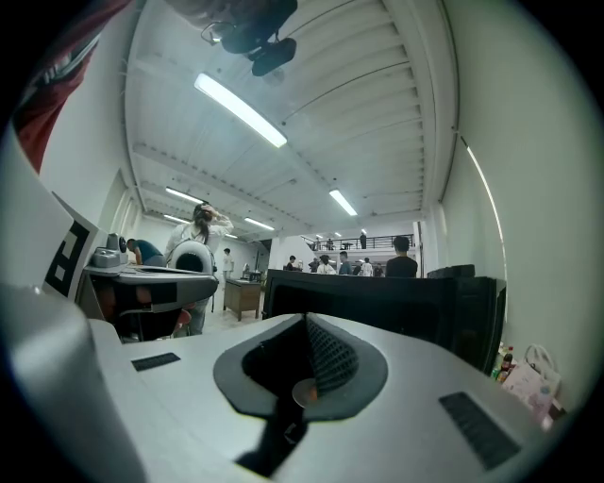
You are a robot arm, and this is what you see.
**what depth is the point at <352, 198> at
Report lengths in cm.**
Close to 347.2cm.

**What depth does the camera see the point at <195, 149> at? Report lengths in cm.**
Looks like 205.7cm.

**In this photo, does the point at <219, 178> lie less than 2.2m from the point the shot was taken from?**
no

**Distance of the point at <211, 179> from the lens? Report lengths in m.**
2.952m or so.

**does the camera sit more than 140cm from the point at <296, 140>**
yes

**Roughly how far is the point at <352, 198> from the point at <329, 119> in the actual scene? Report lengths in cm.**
It's about 217.8cm.

